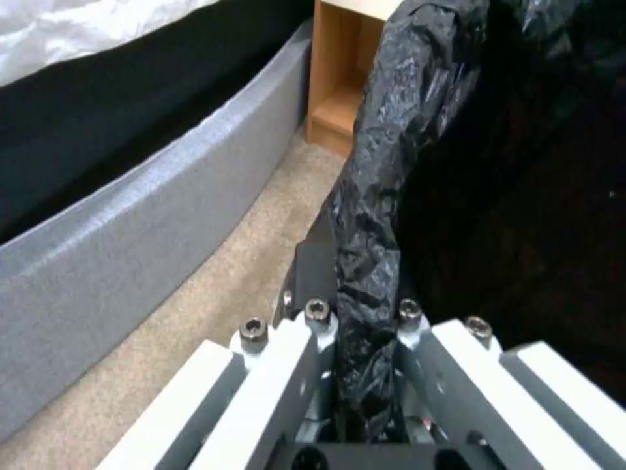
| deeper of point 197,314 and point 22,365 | point 197,314 |
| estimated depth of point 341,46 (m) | 0.853 |
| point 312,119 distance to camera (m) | 0.839 |
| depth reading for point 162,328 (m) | 0.524 |
